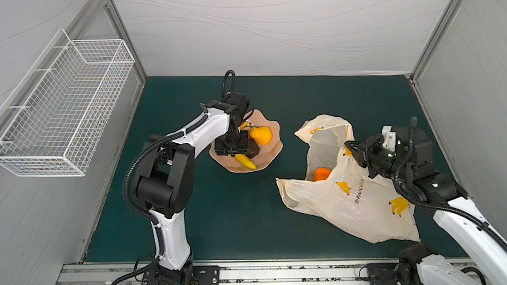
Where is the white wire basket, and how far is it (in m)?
(55, 119), 0.702 m
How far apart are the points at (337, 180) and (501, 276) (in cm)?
34.3
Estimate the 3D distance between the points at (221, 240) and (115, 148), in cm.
55.9
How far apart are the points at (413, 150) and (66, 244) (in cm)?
92.2
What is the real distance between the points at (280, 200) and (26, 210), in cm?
60.6
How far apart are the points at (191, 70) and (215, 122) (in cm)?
66.2
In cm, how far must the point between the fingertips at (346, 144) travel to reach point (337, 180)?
11.1
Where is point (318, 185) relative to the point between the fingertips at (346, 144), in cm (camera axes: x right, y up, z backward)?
-8.9, -9.0, 7.4
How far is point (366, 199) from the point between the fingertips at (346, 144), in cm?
14.8
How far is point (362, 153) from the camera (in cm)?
68.6
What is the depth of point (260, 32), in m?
1.111
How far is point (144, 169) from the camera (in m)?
0.520
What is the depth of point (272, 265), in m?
0.787
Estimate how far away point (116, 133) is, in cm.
108.9
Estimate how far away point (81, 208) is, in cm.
85.3
